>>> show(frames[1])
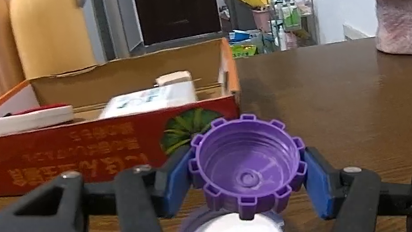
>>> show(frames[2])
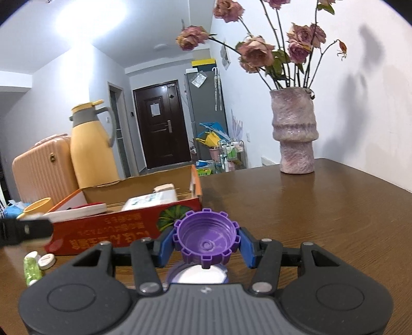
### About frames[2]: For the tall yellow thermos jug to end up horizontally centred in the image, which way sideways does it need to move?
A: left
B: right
B

